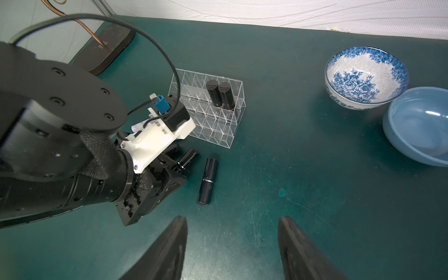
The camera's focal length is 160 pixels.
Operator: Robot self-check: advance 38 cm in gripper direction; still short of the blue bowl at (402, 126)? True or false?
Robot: false
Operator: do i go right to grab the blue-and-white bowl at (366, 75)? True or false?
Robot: true
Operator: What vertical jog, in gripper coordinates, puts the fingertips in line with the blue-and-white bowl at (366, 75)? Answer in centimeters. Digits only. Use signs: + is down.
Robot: -5.2
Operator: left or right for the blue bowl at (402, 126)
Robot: right
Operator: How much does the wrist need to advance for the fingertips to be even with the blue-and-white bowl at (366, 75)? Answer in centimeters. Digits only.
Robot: 25.5
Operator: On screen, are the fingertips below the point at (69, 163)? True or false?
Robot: true
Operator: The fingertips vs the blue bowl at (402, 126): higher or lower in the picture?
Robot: lower
